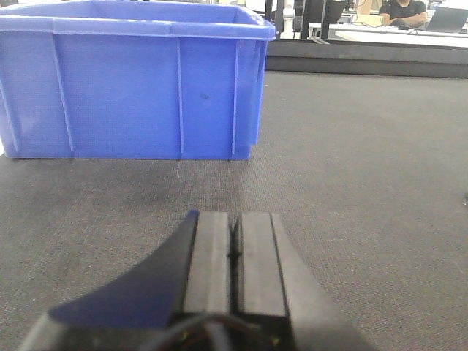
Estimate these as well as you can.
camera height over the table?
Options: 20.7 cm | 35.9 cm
20.7 cm
